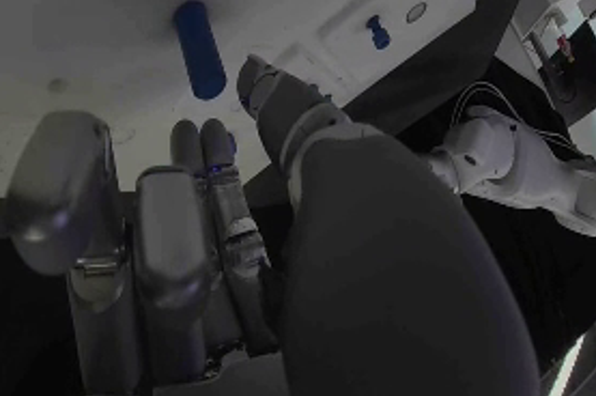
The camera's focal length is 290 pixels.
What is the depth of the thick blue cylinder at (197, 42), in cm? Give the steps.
Actual size ~ 4.2 cm
Edge pixels: (186, 2), (213, 97)
Size in the image = sqrt((213 - 186)**2 + (97 - 2)**2) = 99 px
Distance from the camera = focal length * actual size / size in the image = 290 * 4.2 / 99 = 12.3 cm
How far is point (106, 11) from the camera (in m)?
0.101
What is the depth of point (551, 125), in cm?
106.3
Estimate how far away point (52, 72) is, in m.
0.105
